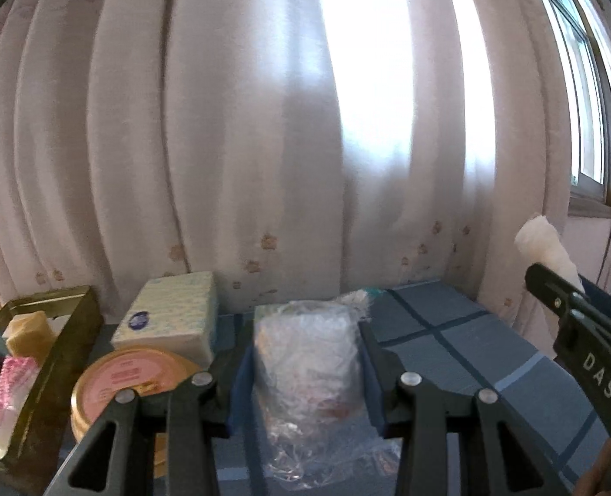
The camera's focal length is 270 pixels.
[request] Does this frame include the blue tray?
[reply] no
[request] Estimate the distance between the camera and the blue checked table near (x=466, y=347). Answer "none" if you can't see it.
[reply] 22.9 centimetres
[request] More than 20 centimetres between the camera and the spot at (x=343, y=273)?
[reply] yes
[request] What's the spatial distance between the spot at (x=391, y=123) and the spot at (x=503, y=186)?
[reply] 15.6 centimetres
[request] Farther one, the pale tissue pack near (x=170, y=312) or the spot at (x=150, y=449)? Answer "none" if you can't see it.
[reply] the pale tissue pack near (x=170, y=312)
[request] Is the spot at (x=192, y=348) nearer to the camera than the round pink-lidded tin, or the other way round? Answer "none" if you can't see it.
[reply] the round pink-lidded tin
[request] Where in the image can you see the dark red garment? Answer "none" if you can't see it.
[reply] none
